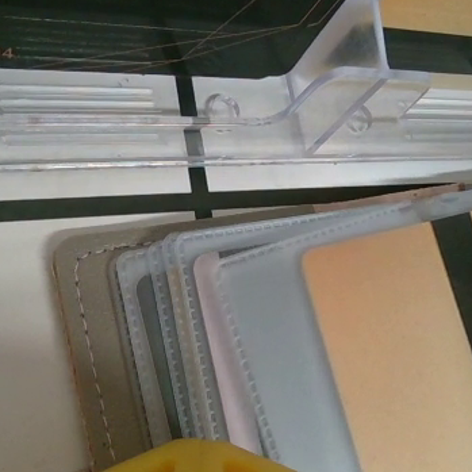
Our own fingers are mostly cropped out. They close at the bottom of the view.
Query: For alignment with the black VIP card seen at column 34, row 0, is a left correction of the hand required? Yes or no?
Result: Yes
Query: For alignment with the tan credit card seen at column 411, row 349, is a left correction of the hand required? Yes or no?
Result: No
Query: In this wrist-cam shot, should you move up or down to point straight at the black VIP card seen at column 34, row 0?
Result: up
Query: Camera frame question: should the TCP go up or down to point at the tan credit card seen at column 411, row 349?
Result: up
